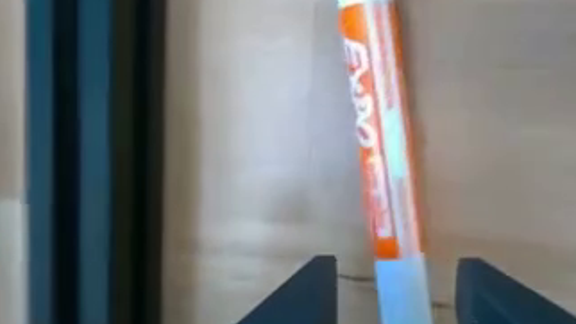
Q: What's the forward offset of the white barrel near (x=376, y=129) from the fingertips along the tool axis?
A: 8 mm.
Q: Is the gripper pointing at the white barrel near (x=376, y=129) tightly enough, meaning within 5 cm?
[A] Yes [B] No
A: [A]
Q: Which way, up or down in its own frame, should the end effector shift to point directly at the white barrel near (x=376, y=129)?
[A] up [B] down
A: [A]
